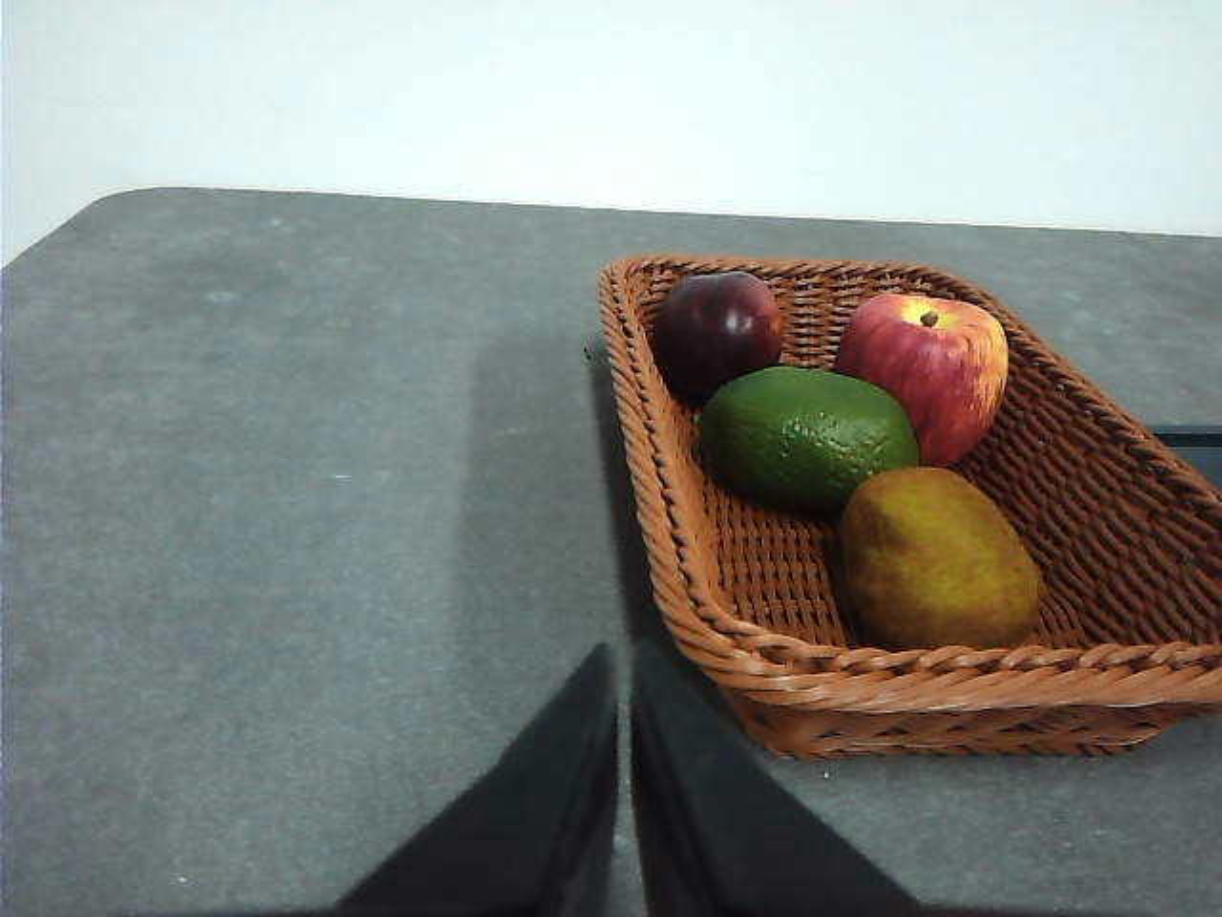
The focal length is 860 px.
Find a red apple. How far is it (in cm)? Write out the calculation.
Pixel: (936, 352)
Opposite edges: (874, 298), (990, 425)
Size in the image = √((990 − 874)² + (425 − 298)²) = 172 px
Real size ≈ 7.2 cm
Distance from the camera = focal length × real size ÷ size in the image = 860 × 7.2 ÷ 172 = 36.0 cm
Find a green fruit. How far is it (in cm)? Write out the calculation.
Pixel: (791, 438)
Opposite edges: (700, 426), (918, 455)
Size in the image = √((918 − 700)² + (455 − 426)²) = 220 px
Real size ≈ 8.5 cm
Distance from the camera = focal length × real size ÷ size in the image = 860 × 8.5 ÷ 220 = 33.2 cm
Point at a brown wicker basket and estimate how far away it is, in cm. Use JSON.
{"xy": [1117, 524], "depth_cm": 30.9}
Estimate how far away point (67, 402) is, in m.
0.399
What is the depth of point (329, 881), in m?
0.219
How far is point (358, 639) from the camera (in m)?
0.290
